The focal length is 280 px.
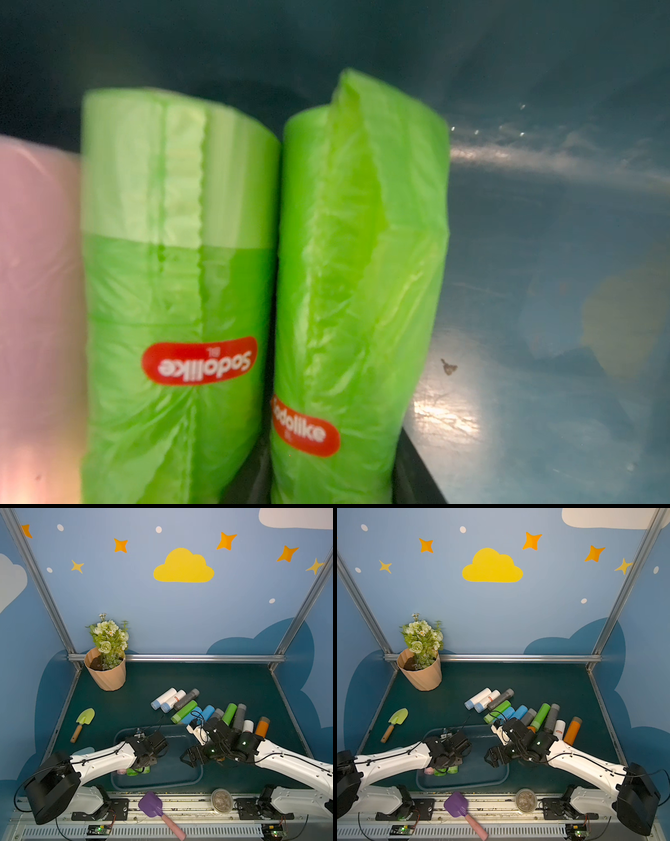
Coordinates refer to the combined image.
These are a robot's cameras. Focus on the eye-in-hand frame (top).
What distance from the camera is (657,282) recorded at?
0.106 meters

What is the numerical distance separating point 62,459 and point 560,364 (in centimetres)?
16.0

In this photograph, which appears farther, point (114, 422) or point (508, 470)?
point (508, 470)

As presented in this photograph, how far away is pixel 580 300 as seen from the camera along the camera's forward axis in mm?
106

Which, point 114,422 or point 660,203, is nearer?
point 114,422

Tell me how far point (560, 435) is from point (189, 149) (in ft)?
0.513

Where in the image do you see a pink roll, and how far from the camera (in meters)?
(4, 284), 0.063 meters

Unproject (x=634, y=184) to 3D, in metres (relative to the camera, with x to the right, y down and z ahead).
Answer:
(0.101, -0.021, 0.099)

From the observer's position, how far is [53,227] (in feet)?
0.214

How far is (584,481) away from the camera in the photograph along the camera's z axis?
0.113 metres

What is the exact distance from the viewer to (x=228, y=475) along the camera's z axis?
0.213 feet

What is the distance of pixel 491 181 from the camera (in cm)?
9.8

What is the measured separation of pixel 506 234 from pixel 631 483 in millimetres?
113

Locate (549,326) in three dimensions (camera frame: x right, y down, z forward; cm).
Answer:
(8.0, 2.6, 10.6)

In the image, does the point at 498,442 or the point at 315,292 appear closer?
the point at 315,292

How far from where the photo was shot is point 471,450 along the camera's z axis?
0.360 feet

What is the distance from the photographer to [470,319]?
0.105m

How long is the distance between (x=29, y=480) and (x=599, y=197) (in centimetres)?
18.4
